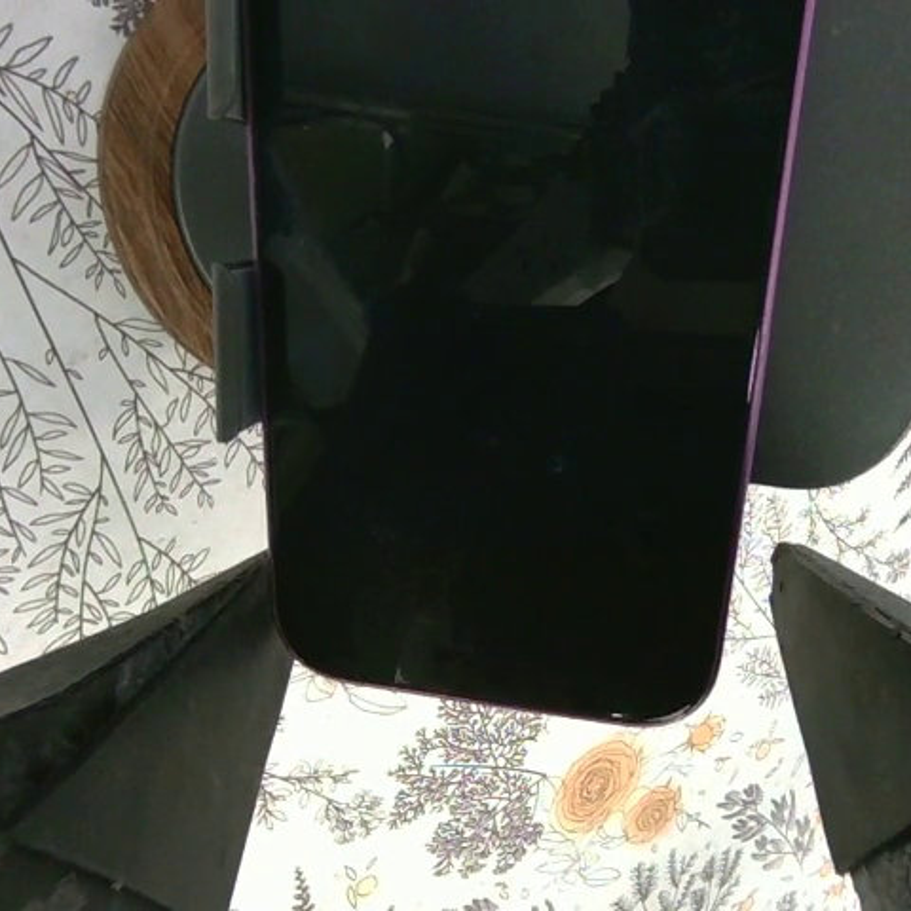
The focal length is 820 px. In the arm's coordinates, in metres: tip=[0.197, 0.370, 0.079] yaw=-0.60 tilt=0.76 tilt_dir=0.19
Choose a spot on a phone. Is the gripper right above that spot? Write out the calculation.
Phone: at (522, 152)
Going straight down, the gripper lands at: (534, 565)
Gap right in the picture ~ -0.020 m
Gap up in the picture ~ 0.070 m
Picture right, in the arm's axes = (cos(yaw), sin(yaw)) = (cos(-0.60), sin(-0.60)) = (0.825, -0.565)
Picture up, in the arm's axes = (-sin(yaw), cos(yaw)) = (0.565, 0.825)
Move = gap right * picture right + gap up * picture up = -0.020 * (0.825, -0.565) + 0.070 * (0.565, 0.825) = (0.023, 0.069) m
Target = tip + move = (0.197, 0.370) + (0.023, 0.069) = (0.220, 0.439) m
Length of the move = sqrt(0.023**2 + 0.069**2) = 0.073 m
Lined up (within 0.02 m)? 0.073 >= 0.02, so no
